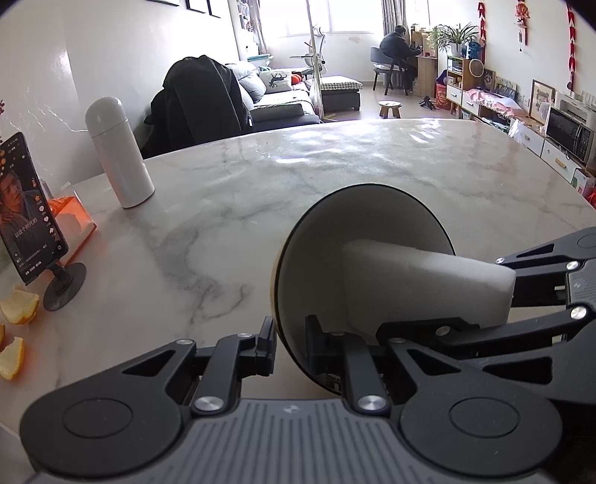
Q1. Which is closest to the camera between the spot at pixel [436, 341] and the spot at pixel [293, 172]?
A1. Of the two, the spot at pixel [436, 341] and the spot at pixel [293, 172], the one nearest the camera is the spot at pixel [436, 341].

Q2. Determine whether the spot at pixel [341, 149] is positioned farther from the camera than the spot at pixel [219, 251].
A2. Yes.

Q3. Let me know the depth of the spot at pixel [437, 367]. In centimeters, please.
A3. Along the camera's viewing axis, the spot at pixel [437, 367] is 7.4 cm out.

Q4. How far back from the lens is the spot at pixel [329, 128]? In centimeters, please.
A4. The depth at the spot at pixel [329, 128] is 50.5 cm.

